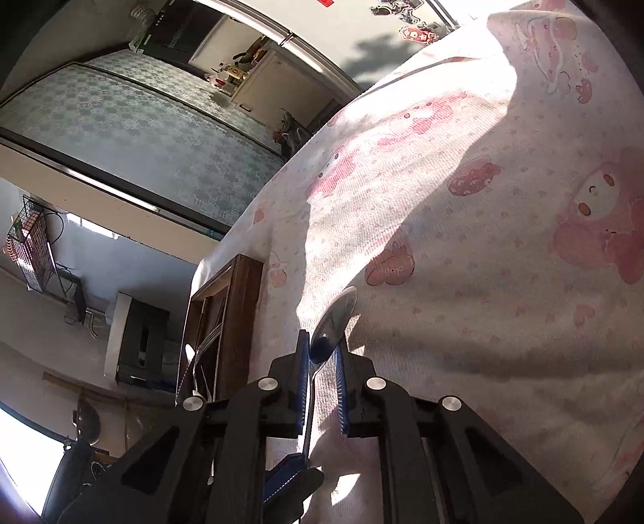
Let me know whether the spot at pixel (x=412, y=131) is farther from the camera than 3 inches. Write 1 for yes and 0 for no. 1
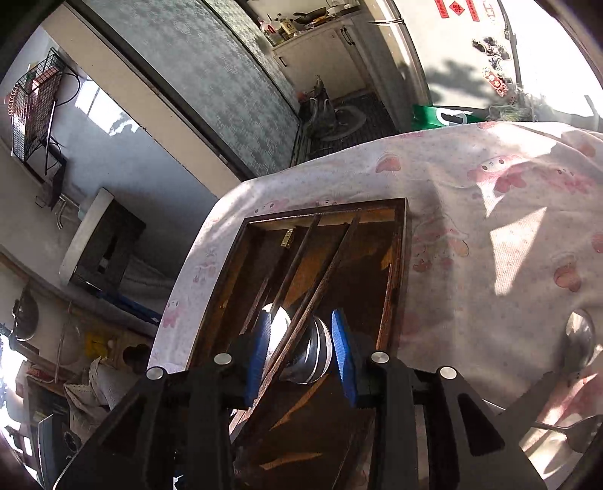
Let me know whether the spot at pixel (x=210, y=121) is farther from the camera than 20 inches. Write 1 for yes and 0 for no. 1
